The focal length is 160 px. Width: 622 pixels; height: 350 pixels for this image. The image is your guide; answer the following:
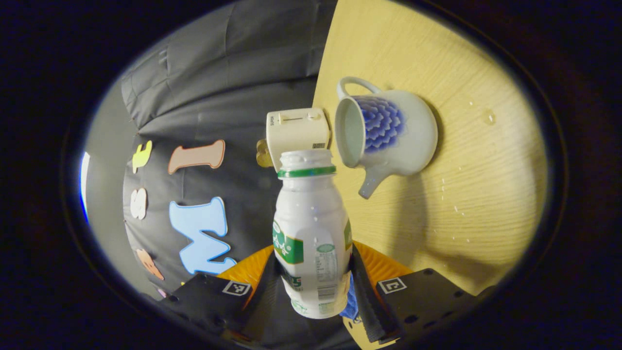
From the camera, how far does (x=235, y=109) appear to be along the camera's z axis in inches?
26.00

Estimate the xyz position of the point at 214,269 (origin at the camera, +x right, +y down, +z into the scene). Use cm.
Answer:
(-39.9, 41.0, 42.3)

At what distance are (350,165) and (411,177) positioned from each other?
7.6cm

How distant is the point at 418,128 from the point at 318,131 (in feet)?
1.096

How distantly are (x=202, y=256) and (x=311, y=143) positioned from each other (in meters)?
0.641

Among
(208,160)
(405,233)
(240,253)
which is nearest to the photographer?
(405,233)

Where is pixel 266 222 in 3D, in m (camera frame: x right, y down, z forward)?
(-0.175, 0.184, 0.537)

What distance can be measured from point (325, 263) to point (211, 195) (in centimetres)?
60.4

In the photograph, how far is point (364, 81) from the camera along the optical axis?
144 mm

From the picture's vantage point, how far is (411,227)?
149mm

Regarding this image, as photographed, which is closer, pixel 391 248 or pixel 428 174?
pixel 428 174

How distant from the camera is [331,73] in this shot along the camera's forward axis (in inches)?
12.54

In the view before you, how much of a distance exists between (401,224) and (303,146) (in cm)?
33.3

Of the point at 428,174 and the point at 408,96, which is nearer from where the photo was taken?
the point at 408,96

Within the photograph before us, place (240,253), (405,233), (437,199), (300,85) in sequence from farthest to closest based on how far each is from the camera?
(300,85), (240,253), (405,233), (437,199)

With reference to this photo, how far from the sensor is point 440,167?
106 mm

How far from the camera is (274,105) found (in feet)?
2.275

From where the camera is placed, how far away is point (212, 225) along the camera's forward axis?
1.600 ft

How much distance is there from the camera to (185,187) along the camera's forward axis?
0.512 m

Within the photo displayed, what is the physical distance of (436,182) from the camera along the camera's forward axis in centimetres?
11.2

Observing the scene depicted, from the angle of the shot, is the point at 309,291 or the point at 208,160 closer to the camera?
the point at 309,291

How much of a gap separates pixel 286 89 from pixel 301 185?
2.599ft

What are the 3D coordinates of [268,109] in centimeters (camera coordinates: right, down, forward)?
(-22.9, -39.0, 69.3)
